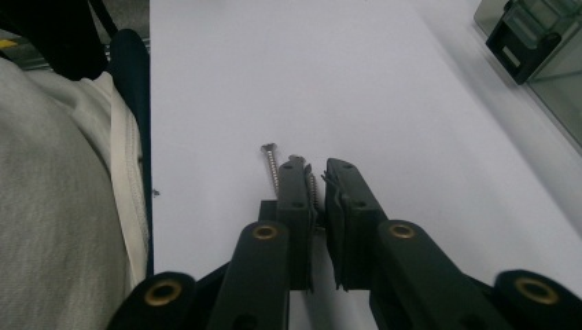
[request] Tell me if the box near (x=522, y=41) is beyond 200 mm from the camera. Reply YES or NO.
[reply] NO.
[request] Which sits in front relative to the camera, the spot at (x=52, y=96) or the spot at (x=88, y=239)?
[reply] The spot at (x=88, y=239).
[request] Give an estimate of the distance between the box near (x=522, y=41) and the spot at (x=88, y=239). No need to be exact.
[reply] Around 217 mm.
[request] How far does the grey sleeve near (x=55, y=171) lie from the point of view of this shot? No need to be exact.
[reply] Around 153 mm.
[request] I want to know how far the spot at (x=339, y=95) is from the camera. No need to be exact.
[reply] Around 140 mm.
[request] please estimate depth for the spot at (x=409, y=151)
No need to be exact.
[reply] Around 124 mm.
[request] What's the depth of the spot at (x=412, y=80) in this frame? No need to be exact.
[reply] Around 143 mm.
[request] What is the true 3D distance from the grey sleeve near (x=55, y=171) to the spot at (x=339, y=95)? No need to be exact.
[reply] Around 149 mm.
